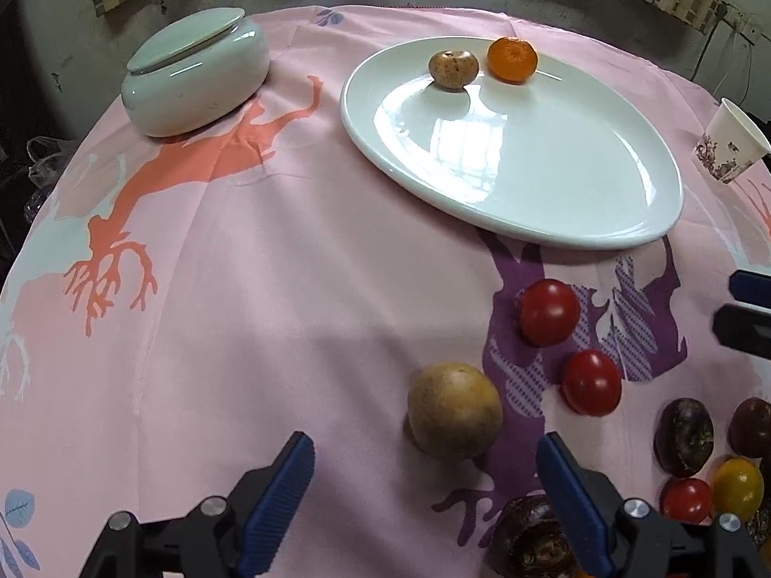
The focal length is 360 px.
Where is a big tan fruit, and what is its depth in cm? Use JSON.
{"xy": [454, 418], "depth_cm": 13.2}
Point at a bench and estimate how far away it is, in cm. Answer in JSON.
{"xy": [250, 322], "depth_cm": 16.1}
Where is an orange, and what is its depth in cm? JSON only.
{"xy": [512, 59], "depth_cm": 23.0}
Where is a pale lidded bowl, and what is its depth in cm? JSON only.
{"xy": [195, 87], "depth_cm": 17.2}
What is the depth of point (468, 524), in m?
0.141
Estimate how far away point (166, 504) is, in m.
0.125
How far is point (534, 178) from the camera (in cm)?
21.0
